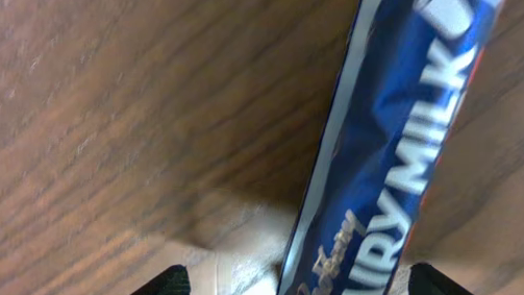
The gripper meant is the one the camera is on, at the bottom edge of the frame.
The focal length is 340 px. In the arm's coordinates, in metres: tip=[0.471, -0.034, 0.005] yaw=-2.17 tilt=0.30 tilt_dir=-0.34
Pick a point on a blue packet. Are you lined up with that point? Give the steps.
Blue packet: at (424, 22)
Where the gripper would land: (294, 291)
Gap right in the picture: about 0.027 m
Gap up in the picture: about 0.068 m
Picture right, in the arm's axes = (cos(yaw), sin(yaw)) = (cos(-2.17), sin(-2.17)) = (-0.564, -0.826)
Picture up, in the arm's axes = (-sin(yaw), cos(yaw)) = (0.826, -0.564)
Move = gap right * picture right + gap up * picture up = 0.027 * (-0.564, -0.826) + 0.068 * (0.826, -0.564) = (0.041, -0.061) m
New position = tip + move = (0.471, -0.034) + (0.041, -0.061) = (0.512, -0.095) m
Length of the move = sqrt(0.041^2 + (-0.061)^2) = 0.073 m
Lined up (within 0.02 m)? 0.073 >= 0.02, so no
